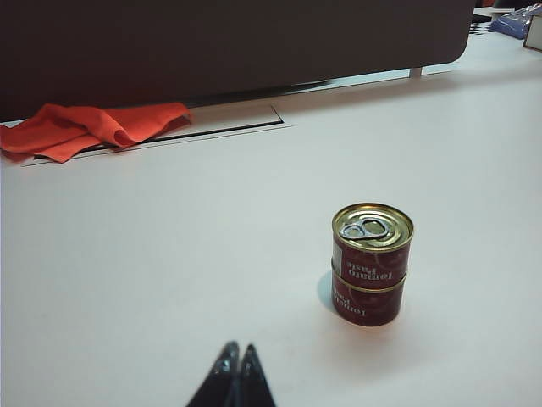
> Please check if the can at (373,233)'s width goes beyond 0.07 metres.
no
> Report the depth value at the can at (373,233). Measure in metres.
approx. 0.254 metres
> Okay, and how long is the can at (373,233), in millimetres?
approx. 89 millimetres
